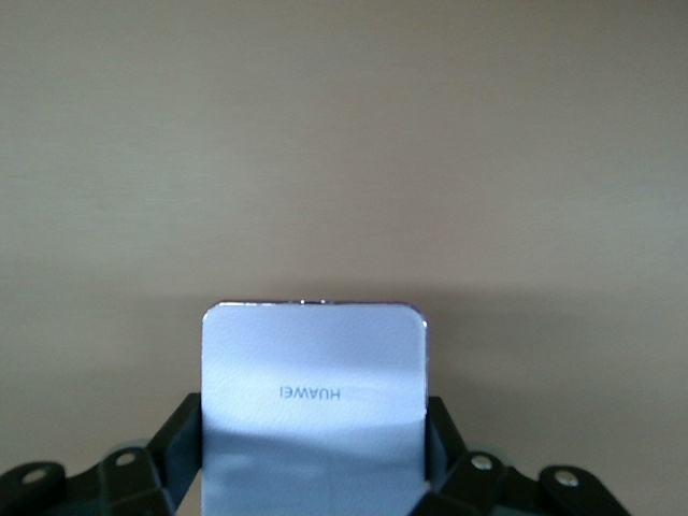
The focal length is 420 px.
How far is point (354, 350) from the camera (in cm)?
13.4
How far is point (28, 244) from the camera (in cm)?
20.3
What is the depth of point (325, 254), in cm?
21.0
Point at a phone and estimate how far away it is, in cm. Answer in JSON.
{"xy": [314, 387], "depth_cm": 13.5}
